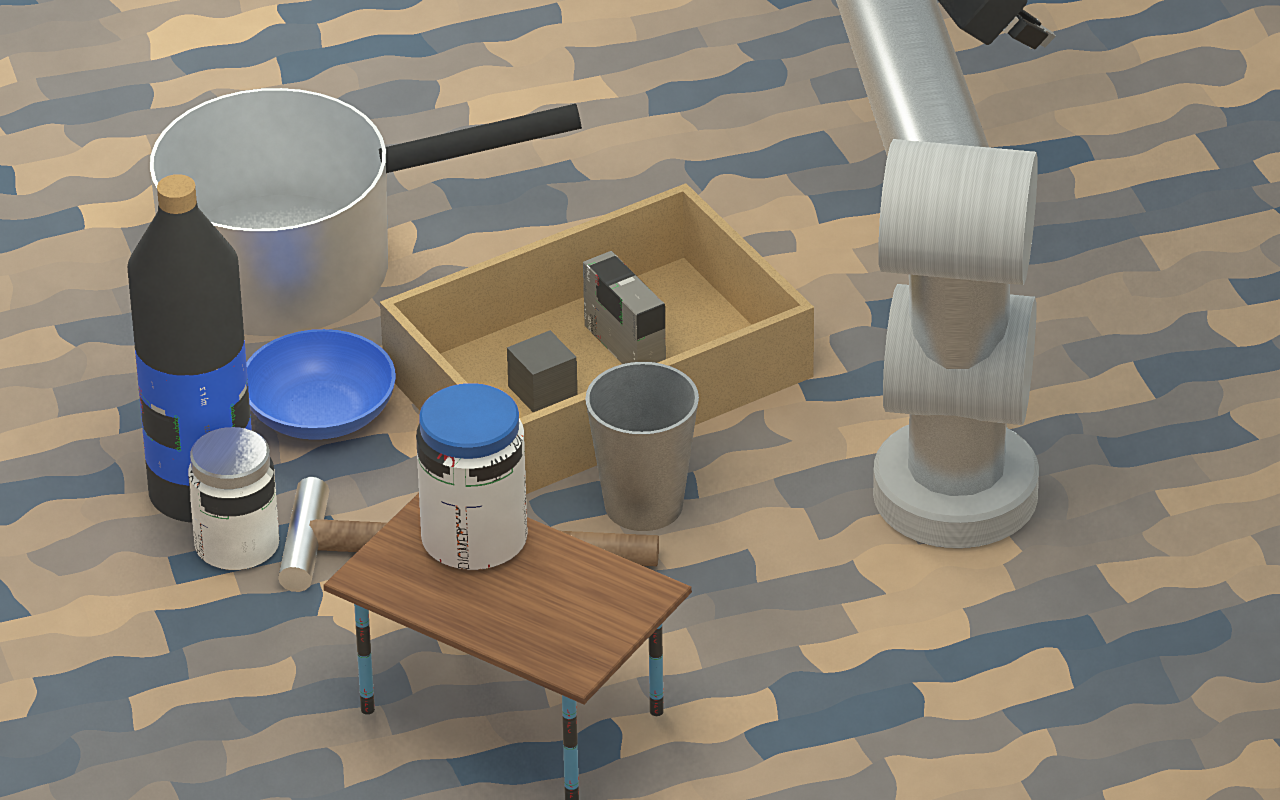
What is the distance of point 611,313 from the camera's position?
4493mm

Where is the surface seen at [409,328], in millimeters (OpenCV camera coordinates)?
(-190, -59, 4438)

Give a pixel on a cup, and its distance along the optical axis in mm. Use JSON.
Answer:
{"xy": [642, 441], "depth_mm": 4275}

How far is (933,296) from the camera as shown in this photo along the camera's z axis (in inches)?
164.03

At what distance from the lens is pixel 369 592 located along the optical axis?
410.3 centimetres

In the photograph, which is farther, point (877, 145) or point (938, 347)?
point (877, 145)

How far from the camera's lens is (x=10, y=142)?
4.766 meters

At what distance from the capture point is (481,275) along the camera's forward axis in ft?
14.766

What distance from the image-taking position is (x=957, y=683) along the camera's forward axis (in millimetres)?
4209

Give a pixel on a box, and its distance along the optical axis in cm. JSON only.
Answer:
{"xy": [623, 311], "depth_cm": 447.0}

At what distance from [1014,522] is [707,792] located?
0.386m

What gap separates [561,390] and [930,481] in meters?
0.338

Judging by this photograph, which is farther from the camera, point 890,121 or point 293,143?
point 293,143

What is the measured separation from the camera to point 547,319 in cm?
455.9

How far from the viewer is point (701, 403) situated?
4443 millimetres

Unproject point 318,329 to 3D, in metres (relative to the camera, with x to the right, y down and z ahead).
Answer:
(-0.269, -0.059, 4.500)

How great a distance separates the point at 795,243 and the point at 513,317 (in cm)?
26.6

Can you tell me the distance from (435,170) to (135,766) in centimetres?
78.2

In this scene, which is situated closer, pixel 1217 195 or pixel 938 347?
pixel 938 347
